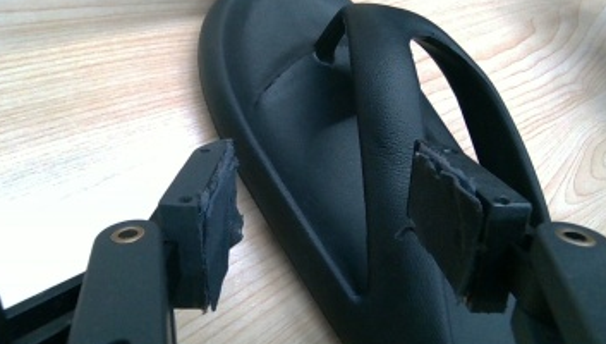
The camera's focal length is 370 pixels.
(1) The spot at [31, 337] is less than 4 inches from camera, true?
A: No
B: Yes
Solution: B
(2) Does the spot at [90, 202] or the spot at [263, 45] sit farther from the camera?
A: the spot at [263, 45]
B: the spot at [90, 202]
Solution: A
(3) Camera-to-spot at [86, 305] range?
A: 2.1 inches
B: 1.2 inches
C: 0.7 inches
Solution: A
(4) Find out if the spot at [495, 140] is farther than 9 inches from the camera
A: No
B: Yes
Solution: A
